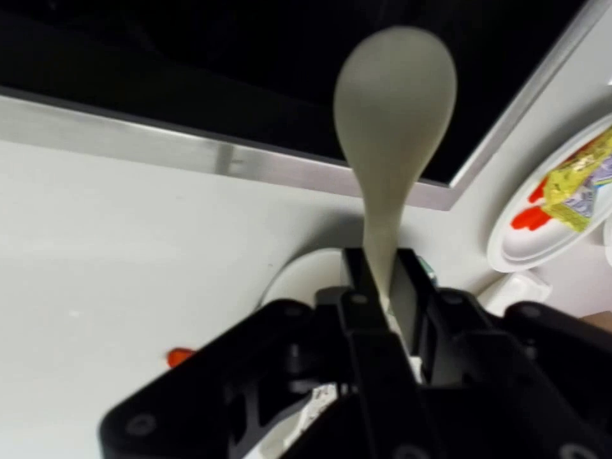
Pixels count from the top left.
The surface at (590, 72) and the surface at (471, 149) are 8.3cm apart.
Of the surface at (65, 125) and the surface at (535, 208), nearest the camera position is the surface at (65, 125).
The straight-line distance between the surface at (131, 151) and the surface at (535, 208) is 29.4cm.
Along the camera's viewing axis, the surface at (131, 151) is 17.4cm out.
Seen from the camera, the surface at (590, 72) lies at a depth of 27.9cm.
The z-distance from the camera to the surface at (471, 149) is 27.6cm.
